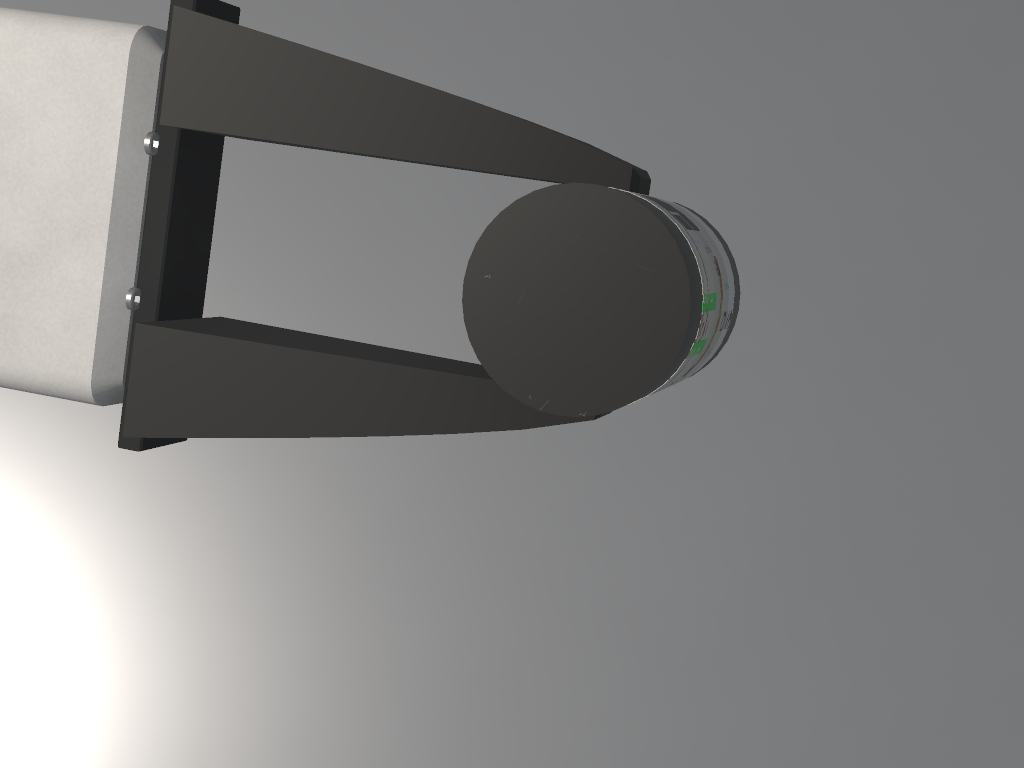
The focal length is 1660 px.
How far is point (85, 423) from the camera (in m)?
0.52
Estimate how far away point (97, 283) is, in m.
0.36
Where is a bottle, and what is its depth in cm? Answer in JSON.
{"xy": [597, 297], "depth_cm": 29.7}
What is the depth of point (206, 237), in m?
0.38
